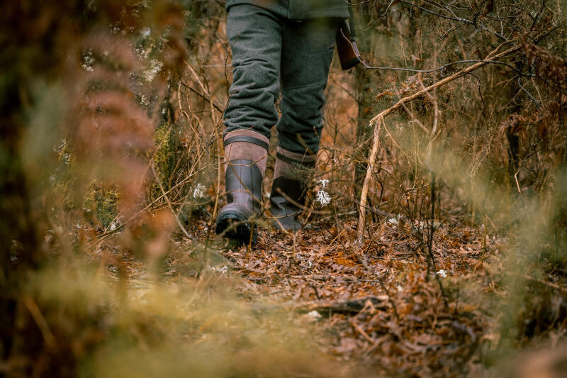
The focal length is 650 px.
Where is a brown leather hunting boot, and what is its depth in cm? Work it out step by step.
Location: (242, 185)
Opposite edges: (237, 240), (248, 130)
Apparent span = sqrt((248 - 237)**2 + (240 - 130)**2) = 111 px
Real span ~ 40.0 cm
Distance from the camera = focal length * real span / apparent span = 650 * 40.0 / 111 = 234.2 cm
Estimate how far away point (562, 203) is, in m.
1.867
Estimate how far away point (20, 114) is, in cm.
142.7
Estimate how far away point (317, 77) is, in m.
2.640
